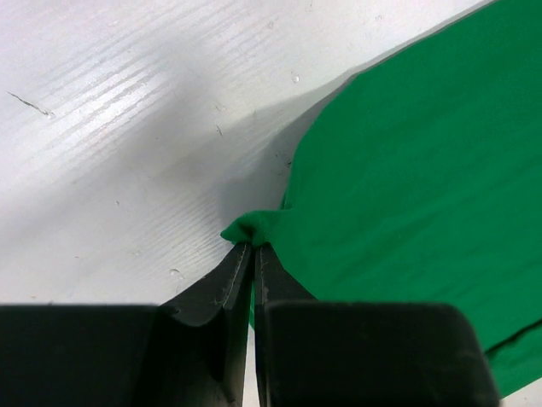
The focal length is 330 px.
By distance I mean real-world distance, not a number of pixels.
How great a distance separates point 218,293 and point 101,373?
2.25 inches

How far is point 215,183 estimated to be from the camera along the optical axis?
0.629 feet

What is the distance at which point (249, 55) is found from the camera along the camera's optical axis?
0.567 ft

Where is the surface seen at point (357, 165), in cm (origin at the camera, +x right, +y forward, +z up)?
(5.3, 20.8, 2.4)

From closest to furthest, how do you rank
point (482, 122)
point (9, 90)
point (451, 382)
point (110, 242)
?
1. point (451, 382)
2. point (9, 90)
3. point (110, 242)
4. point (482, 122)

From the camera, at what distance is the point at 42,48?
151 millimetres

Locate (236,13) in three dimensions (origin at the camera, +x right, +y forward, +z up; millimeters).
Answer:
(-17, 165, 94)

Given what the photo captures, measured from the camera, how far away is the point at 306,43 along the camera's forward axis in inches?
6.99

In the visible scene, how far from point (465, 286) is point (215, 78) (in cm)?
24.7

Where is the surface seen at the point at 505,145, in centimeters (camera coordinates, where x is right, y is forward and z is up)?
(16.1, 22.9, 4.0)

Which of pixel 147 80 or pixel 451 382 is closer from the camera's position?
pixel 451 382

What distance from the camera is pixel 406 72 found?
19.5 centimetres

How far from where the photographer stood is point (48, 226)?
17.8cm

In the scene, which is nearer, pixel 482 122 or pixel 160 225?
pixel 160 225

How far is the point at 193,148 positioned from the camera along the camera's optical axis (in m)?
0.182

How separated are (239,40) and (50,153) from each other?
0.111 metres

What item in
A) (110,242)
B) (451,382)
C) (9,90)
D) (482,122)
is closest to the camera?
(451,382)

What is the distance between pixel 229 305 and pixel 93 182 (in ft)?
0.443

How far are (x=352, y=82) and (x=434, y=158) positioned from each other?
0.078 metres

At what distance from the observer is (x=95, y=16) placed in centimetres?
15.2

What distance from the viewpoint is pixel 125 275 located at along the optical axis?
0.651ft

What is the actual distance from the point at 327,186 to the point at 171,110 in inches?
3.95
